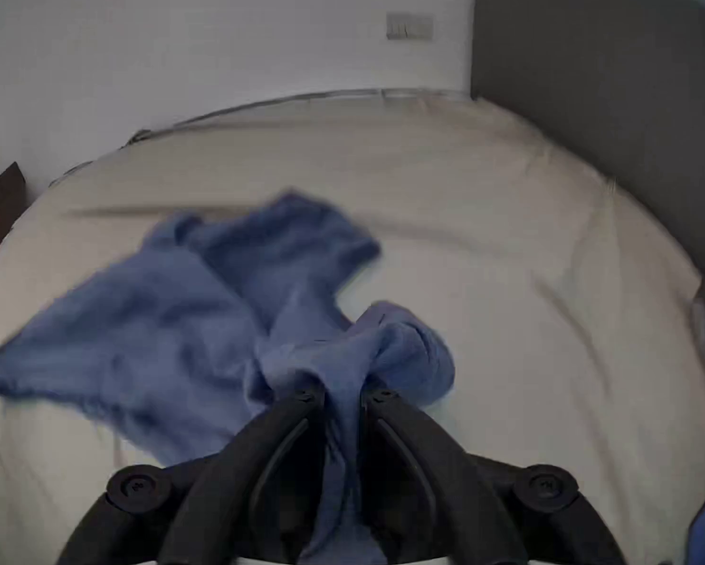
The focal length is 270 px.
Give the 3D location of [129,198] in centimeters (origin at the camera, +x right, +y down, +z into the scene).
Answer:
(-43.1, -15.8, 38.7)

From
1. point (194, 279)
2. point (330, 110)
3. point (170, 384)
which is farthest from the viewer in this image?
point (330, 110)

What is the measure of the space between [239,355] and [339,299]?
9.3cm

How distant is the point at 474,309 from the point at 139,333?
0.958 feet

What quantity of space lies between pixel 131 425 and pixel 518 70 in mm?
1056

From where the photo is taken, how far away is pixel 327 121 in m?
0.54

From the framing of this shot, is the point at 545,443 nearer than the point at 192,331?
Yes

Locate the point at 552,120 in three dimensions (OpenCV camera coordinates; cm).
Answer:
(53.1, -41.2, 49.5)

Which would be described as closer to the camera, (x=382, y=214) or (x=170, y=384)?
(x=170, y=384)

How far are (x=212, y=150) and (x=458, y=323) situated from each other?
22.33 inches

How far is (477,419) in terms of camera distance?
15.6 centimetres

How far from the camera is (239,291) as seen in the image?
223mm

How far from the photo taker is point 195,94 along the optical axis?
0.71 meters

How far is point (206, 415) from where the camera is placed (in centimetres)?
14.9

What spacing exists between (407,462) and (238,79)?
1.09 meters

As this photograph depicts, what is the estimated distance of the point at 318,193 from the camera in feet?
1.10

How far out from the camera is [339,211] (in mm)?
298

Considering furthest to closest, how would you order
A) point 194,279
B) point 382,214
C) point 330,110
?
1. point 330,110
2. point 382,214
3. point 194,279

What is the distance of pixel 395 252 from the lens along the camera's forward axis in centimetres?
26.0

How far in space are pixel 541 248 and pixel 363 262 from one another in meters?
0.20

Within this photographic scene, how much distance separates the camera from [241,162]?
1.384ft

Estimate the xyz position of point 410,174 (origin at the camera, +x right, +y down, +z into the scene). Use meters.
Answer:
(0.084, -0.153, 0.358)

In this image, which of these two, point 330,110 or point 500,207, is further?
point 330,110
